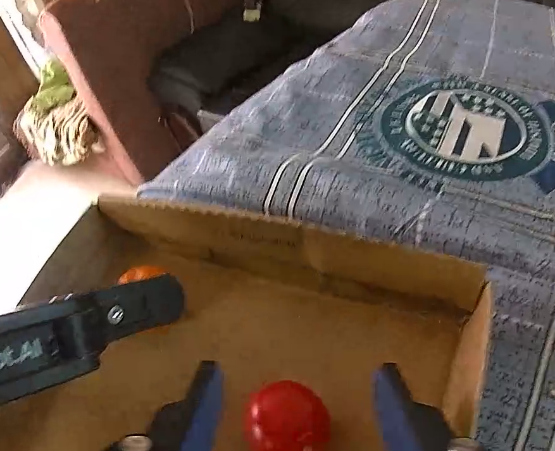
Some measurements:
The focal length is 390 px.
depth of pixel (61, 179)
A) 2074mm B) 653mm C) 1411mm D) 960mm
A)
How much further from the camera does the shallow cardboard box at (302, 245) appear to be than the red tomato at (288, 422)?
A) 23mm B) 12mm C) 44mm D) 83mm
C)
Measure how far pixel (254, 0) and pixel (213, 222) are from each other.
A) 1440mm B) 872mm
A)
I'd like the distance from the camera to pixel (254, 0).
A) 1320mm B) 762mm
A)
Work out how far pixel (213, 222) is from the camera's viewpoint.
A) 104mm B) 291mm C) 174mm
C)
